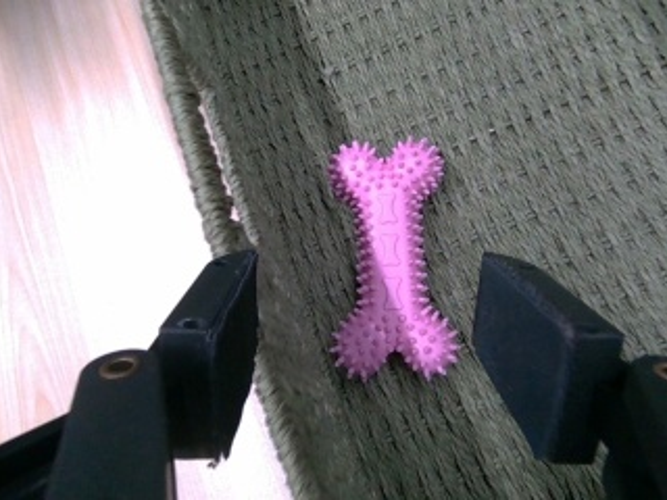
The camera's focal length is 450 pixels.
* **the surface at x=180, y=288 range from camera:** 26.2 cm
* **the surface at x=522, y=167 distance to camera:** 24.1 cm
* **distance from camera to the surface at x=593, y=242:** 22.8 cm
